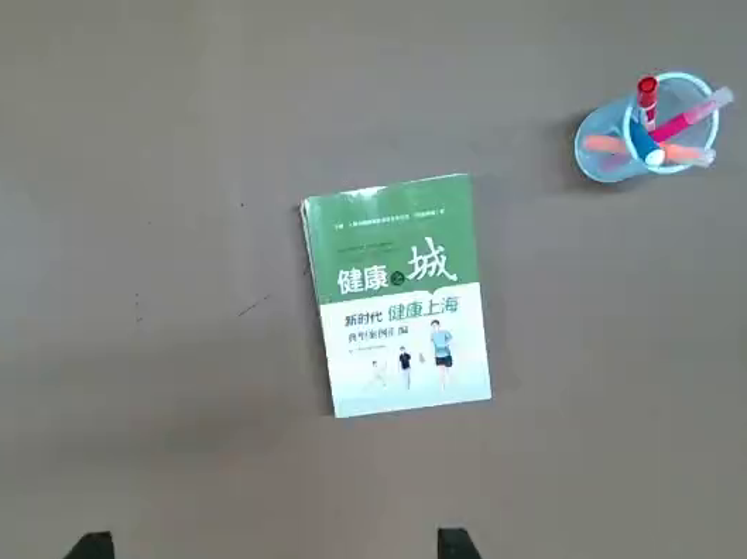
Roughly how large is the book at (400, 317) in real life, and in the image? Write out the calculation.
Physical span ≈ 23.9 cm
Edge pixels: (384, 186), (412, 408)
Span in pixels = √((412 - 384)² + (408 - 186)²) = 224 px
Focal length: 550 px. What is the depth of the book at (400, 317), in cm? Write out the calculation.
Distance from the camera = focal length × physical span / span in pixels = 550 × 23.9 / 224 = 58.7 cm
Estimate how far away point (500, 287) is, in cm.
62.4
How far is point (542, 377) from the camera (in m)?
0.641
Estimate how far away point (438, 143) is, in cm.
60.0
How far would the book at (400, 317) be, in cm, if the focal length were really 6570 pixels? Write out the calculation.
Distance from the camera = focal length × physical span / span in pixels = 6570 × 23.9 / 224 = 701.0 cm
